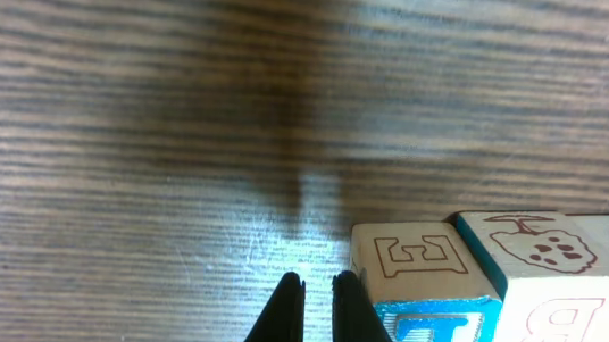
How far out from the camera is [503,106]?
0.09 meters

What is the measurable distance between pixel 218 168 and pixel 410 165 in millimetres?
51

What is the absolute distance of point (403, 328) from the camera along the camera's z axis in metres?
0.08

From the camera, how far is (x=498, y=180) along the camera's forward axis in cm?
10.0

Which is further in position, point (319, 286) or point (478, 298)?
point (319, 286)

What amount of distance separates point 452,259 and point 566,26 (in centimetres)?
6.1

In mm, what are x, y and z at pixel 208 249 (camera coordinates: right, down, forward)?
(-28, 23, 110)

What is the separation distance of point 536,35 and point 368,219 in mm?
62

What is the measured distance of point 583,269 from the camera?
8.1 cm

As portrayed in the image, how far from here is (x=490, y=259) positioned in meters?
0.09

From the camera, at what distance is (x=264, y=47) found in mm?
85

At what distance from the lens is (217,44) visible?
0.09 m

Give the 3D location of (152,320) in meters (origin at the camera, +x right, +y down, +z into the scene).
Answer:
(-0.050, 0.049, 0.123)

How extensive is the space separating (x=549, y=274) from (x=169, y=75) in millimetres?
97

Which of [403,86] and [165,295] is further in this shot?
[165,295]

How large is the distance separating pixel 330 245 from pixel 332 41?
0.06 metres

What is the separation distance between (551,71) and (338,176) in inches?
2.32

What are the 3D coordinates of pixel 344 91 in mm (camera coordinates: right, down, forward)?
(10, -19, 90)

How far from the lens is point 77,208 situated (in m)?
0.10

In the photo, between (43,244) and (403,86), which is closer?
(403,86)

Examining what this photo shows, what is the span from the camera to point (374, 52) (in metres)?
0.09
